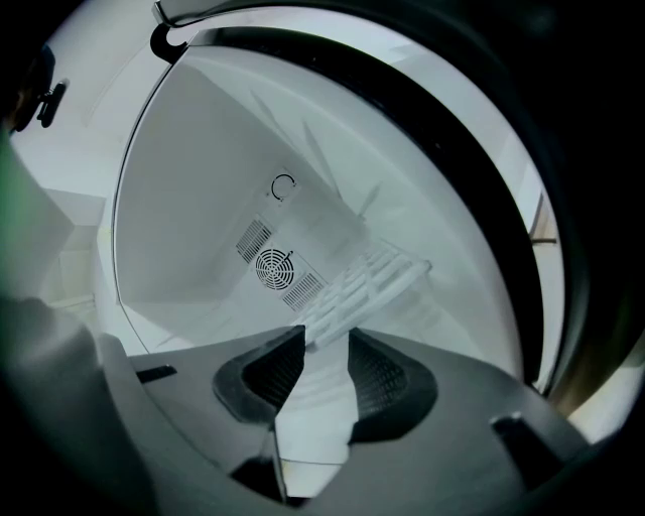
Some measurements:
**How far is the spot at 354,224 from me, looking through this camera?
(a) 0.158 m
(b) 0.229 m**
b

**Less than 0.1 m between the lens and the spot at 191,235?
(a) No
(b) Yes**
a

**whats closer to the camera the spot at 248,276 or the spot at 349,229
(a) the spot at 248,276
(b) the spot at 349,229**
b

